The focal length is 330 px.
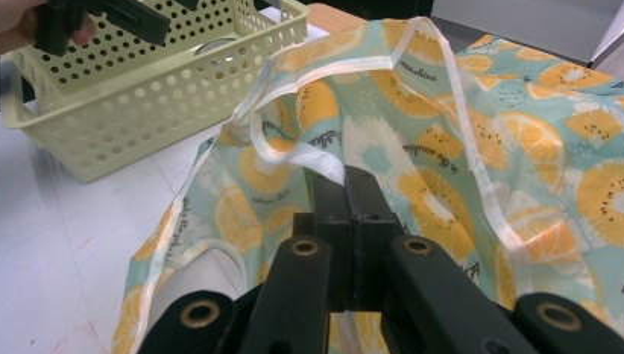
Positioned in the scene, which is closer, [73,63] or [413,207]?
[413,207]

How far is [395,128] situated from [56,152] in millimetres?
290

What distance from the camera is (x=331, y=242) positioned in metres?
0.082

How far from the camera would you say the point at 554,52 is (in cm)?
141.6

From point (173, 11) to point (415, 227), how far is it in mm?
454

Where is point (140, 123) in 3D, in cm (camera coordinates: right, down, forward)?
(-16.4, -5.1, 31.3)

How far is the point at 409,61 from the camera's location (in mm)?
159

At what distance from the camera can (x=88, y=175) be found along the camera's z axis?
1.031 feet

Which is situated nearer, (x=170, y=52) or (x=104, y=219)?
(x=104, y=219)

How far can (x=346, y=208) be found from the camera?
0.294 feet

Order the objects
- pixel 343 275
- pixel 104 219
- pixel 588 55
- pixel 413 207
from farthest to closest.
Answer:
pixel 588 55
pixel 104 219
pixel 413 207
pixel 343 275

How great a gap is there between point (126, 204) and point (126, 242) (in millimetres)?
43

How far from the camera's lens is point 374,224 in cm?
8.1

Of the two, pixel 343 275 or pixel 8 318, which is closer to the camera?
pixel 343 275

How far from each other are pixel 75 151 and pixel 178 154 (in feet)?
0.287

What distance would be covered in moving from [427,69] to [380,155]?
4.7 centimetres

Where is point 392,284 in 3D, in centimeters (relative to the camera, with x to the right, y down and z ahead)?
(1.8, 2.4, 7.5)

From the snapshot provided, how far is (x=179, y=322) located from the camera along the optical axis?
0.055 m

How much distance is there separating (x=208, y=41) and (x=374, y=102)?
414 millimetres

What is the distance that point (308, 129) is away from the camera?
13.9cm

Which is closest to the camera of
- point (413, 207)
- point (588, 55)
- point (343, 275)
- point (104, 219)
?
point (343, 275)

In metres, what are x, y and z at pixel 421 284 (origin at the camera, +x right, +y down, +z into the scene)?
(0.021, 0.020, 0.062)

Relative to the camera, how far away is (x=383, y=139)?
166 mm
